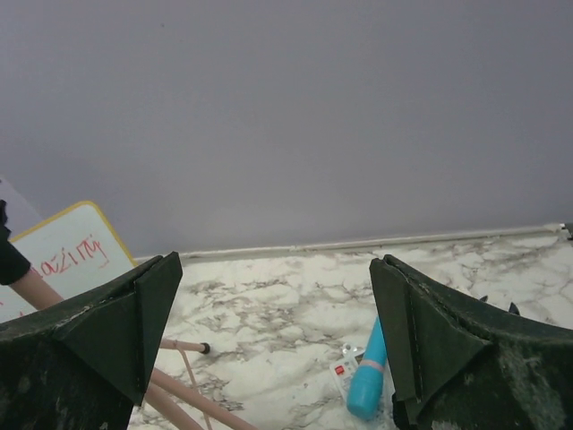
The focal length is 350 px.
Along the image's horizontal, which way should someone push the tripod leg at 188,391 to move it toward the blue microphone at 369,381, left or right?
right

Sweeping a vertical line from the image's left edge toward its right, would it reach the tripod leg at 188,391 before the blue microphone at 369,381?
yes

